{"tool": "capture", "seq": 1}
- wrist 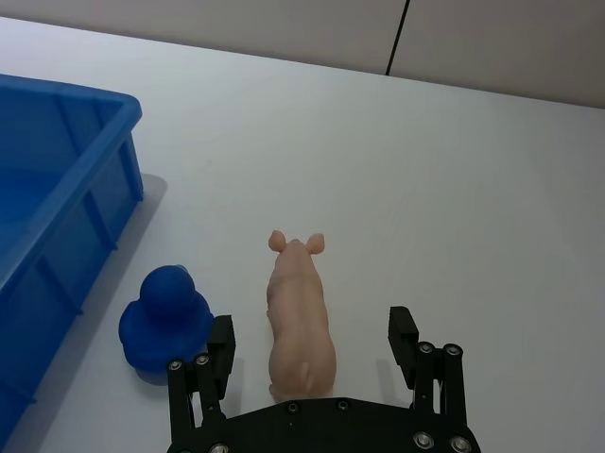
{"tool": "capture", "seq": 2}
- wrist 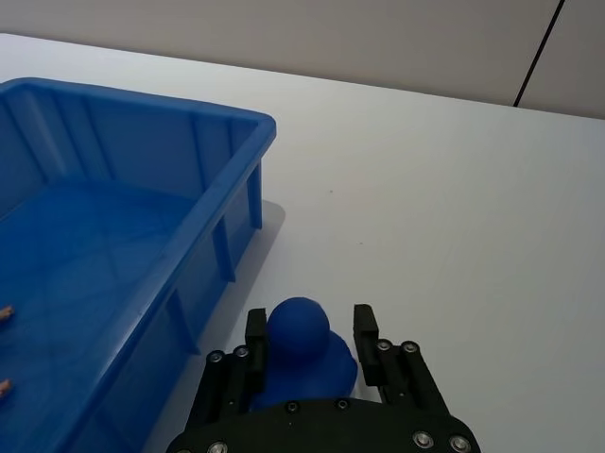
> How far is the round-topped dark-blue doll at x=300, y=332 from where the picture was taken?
16 centimetres.
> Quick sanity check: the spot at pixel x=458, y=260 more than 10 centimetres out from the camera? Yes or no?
Yes.
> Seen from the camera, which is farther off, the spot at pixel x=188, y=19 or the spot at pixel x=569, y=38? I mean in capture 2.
The spot at pixel x=188, y=19.
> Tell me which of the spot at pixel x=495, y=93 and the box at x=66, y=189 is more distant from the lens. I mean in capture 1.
The spot at pixel x=495, y=93.
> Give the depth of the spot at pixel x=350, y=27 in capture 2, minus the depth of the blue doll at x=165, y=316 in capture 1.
23 centimetres.
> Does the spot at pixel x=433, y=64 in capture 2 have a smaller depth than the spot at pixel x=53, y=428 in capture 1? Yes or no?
No.
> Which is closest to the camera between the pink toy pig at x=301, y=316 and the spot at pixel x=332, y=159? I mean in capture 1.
The pink toy pig at x=301, y=316.
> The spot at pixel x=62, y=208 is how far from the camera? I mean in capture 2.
25 centimetres.
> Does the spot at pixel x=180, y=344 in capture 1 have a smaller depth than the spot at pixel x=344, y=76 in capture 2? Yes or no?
Yes.
